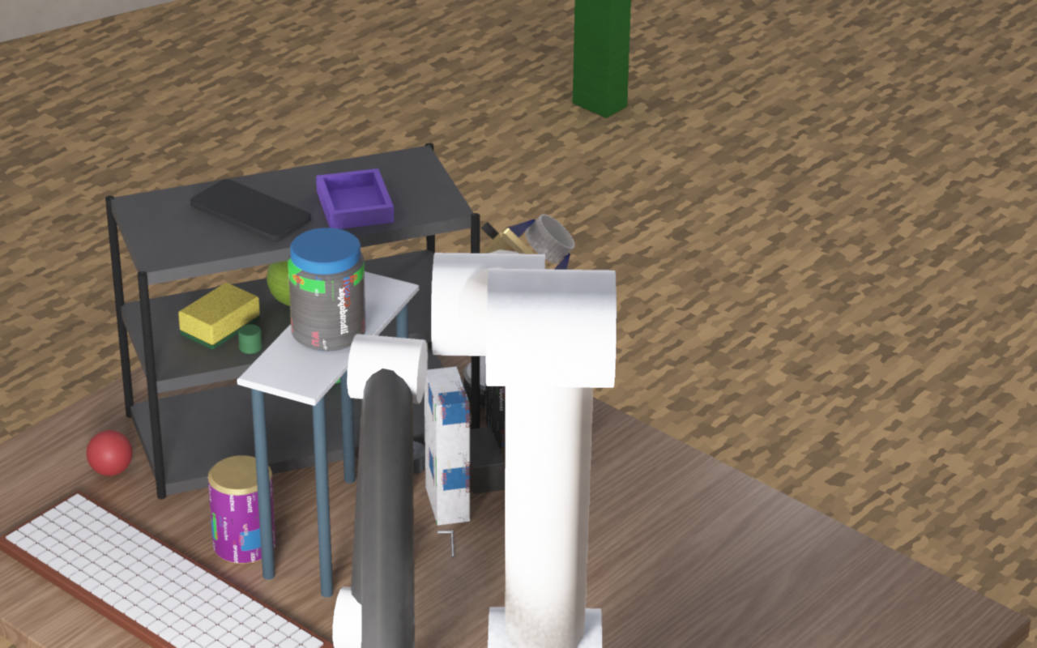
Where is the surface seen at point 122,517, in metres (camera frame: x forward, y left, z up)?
(3.026, 0.473, -0.232)

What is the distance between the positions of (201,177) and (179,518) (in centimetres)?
214.9

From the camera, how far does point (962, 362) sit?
458.8cm

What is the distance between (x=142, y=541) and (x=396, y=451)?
594 mm

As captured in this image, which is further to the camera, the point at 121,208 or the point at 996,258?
the point at 996,258

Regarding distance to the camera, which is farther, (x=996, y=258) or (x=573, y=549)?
(x=996, y=258)

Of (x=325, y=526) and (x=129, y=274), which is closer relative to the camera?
(x=325, y=526)

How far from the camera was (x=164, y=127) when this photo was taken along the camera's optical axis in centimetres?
529.0

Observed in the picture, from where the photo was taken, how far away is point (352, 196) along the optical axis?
3.05m

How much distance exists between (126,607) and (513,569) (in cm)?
60.2

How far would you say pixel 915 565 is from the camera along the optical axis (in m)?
2.98

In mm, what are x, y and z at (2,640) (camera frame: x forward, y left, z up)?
(3929, 800, -491)

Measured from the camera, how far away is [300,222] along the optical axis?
2.99 m

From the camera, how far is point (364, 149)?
5.22 m

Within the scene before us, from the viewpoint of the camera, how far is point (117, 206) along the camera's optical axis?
9.944 ft

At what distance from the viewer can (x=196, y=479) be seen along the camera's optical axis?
308.9 cm

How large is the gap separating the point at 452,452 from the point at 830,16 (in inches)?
117.78
